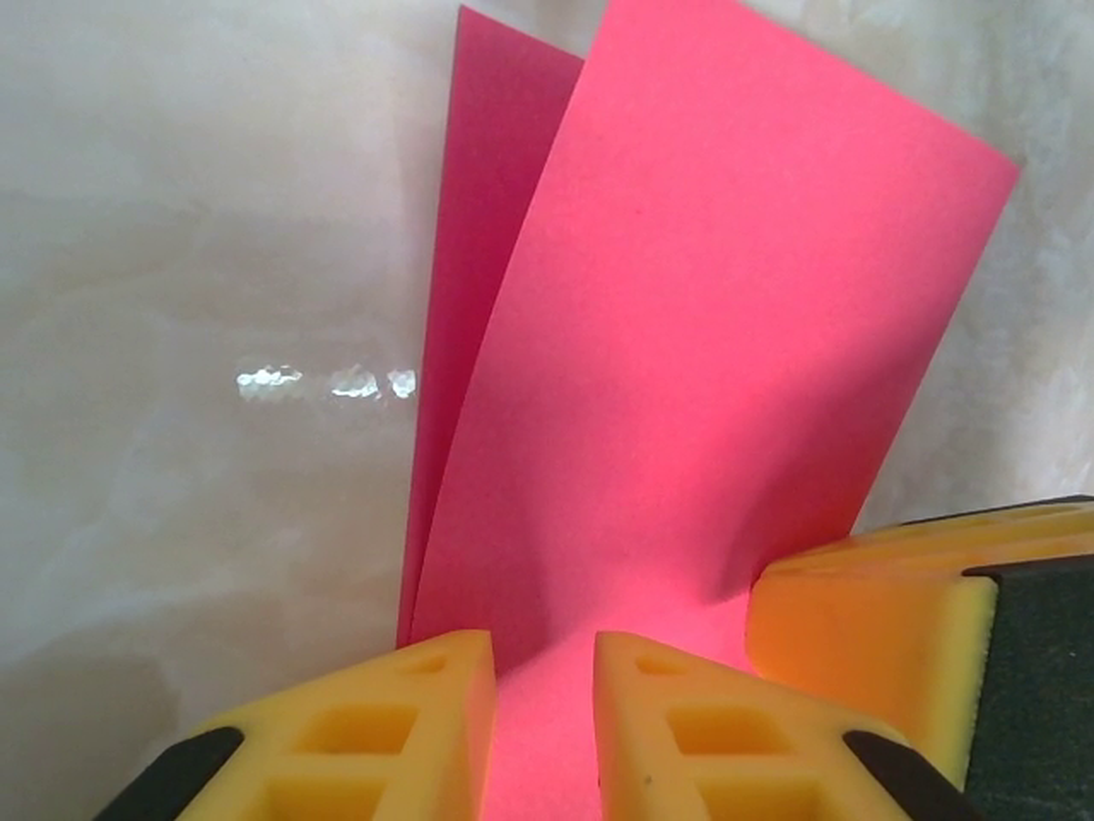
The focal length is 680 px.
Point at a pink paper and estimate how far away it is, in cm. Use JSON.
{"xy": [754, 235], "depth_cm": 11.0}
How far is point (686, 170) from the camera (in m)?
0.100
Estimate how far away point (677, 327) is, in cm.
10.3
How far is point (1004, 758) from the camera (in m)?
0.064
